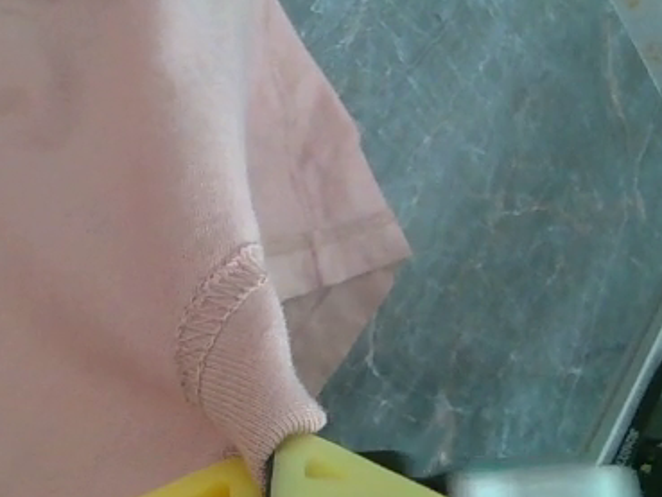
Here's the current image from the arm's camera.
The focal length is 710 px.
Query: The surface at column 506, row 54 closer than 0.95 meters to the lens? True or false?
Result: True.
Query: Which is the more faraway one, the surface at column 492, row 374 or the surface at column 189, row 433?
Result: surface at column 492, row 374
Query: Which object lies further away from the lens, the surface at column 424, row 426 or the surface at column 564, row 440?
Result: surface at column 564, row 440
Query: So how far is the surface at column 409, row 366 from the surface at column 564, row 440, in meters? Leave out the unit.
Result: 0.125
